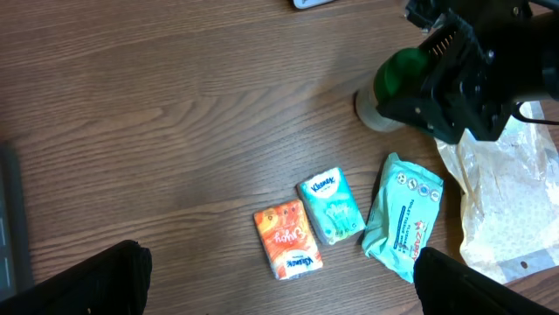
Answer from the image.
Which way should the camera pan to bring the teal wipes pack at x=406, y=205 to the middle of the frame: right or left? right
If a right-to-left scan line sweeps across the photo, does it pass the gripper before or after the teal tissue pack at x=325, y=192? after
